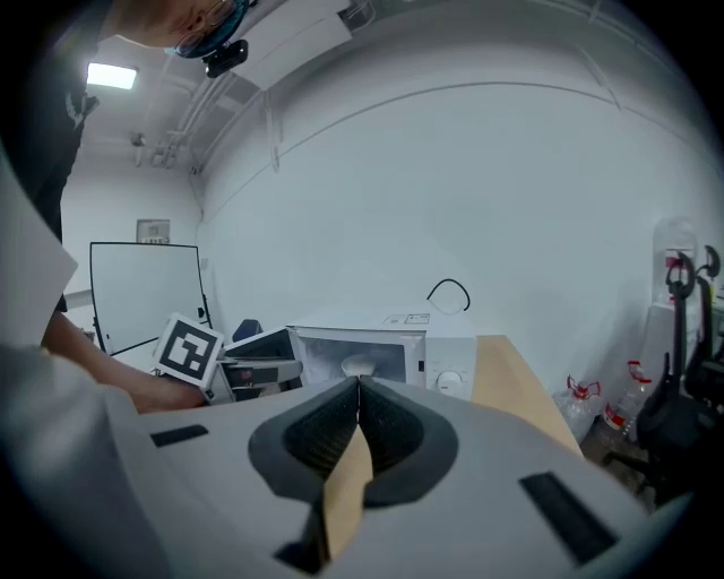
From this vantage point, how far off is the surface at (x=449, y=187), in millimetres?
652 millimetres
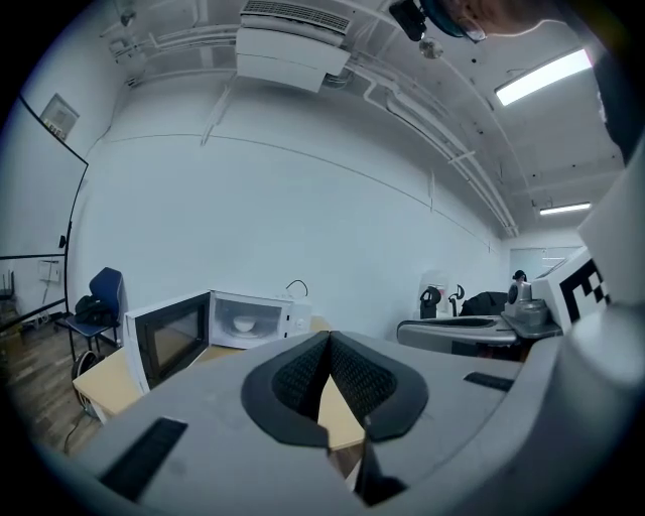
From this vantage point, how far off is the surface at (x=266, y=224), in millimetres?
1063 millimetres
